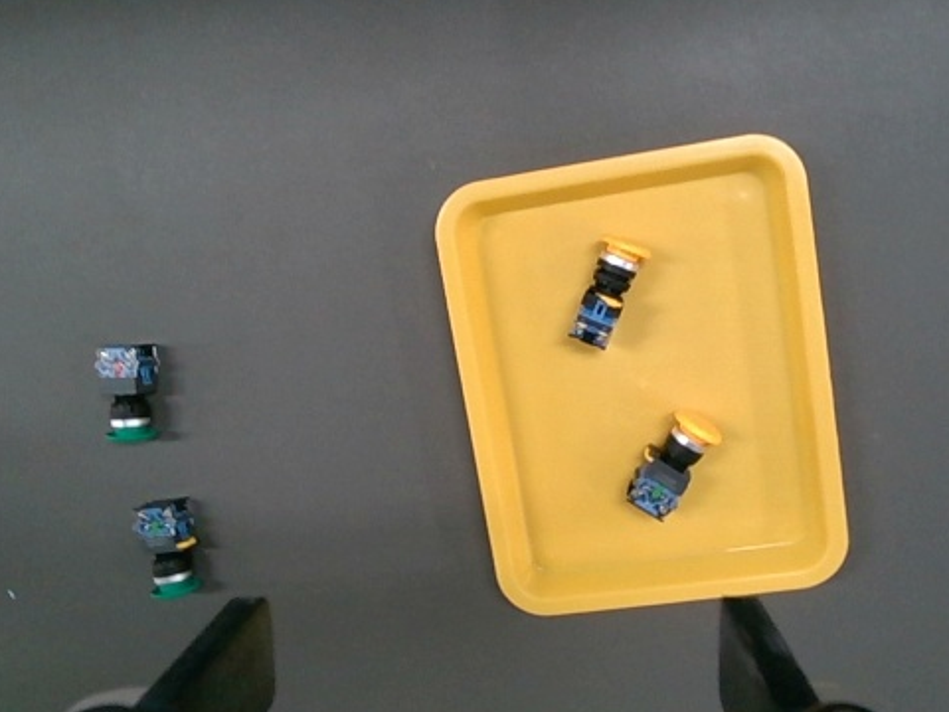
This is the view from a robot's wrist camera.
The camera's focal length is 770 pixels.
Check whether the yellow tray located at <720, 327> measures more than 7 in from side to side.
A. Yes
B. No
A
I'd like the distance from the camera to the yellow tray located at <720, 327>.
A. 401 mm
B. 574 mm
B
